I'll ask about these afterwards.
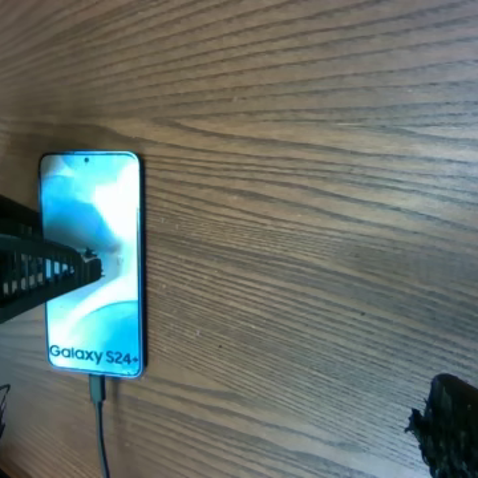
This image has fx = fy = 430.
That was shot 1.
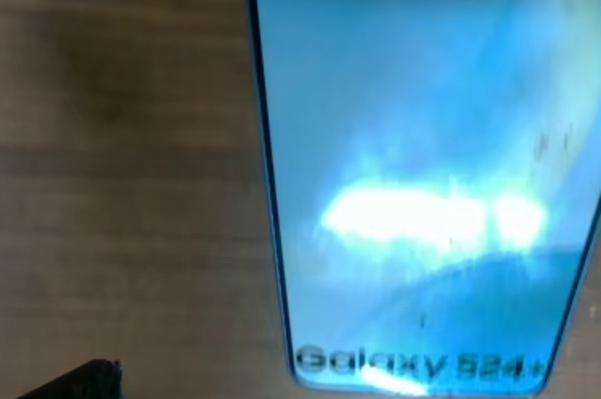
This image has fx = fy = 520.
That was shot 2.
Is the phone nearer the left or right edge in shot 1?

Left.

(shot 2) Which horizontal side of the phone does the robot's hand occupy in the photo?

Left.

